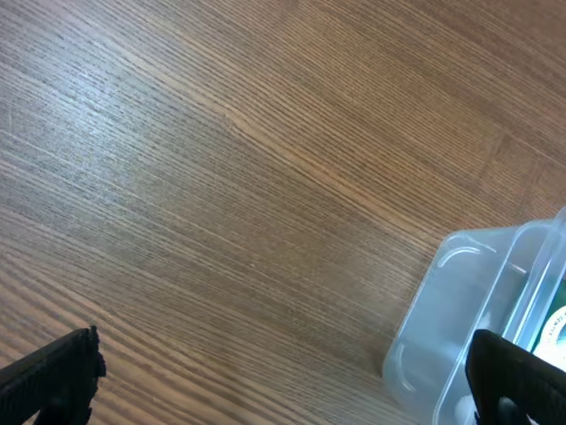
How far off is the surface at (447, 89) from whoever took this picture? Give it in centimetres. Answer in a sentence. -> The distance from the camera to the surface at (447, 89) comes out to 25.5 centimeters.
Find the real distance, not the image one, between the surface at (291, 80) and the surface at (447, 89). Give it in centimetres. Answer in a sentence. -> A straight line from the surface at (291, 80) to the surface at (447, 89) would be 10.6 centimeters long.
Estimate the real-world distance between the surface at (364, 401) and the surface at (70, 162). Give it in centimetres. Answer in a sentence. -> As the crow flies, the surface at (364, 401) to the surface at (70, 162) is 22.2 centimeters.
